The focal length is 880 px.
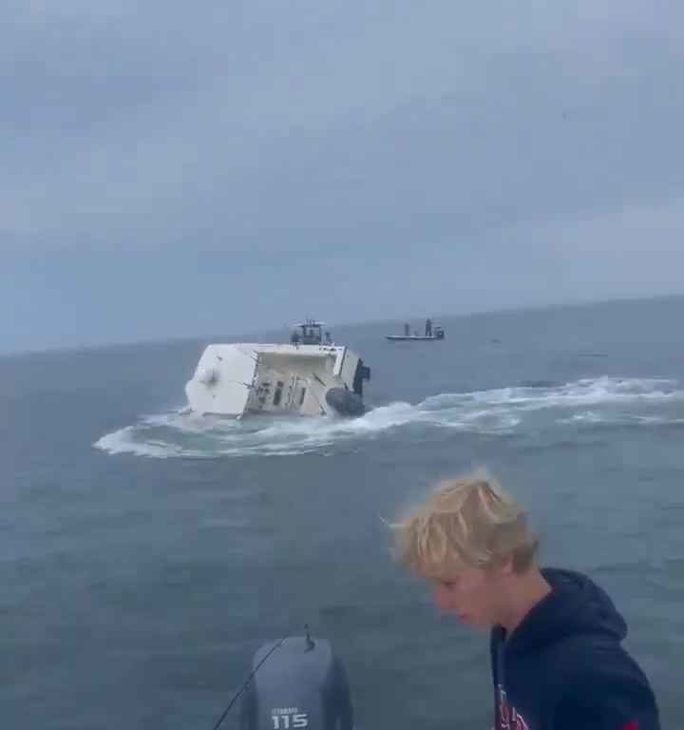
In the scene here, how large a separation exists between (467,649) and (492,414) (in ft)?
85.1

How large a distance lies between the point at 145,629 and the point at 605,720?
12380 millimetres

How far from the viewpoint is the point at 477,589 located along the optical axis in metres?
2.41

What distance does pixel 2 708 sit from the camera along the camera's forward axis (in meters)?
11.2

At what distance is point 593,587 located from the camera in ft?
8.31

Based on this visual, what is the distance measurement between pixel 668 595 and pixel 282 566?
692 centimetres

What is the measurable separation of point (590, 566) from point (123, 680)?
8.31 metres

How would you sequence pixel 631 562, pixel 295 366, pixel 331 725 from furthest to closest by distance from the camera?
pixel 295 366 > pixel 631 562 > pixel 331 725

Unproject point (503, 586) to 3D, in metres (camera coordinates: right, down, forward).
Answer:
(0.44, 0.61, 2.42)

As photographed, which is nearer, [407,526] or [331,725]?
[407,526]

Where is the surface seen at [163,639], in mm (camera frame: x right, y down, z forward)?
(-2623, 4036, 13016)

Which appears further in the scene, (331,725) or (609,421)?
(609,421)

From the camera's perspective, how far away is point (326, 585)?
15.2 meters

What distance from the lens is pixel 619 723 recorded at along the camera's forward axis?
2121 millimetres

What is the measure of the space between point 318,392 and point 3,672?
2747cm

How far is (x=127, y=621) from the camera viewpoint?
14.0 m

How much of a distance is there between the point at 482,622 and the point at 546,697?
0.33m

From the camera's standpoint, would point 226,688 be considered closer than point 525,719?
No

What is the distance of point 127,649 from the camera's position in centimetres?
1277

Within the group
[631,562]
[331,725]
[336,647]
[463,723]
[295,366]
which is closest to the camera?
[331,725]

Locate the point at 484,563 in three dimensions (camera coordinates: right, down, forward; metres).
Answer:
(0.37, 0.52, 2.33)

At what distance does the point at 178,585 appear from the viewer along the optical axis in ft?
52.2

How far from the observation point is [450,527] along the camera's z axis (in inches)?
90.7
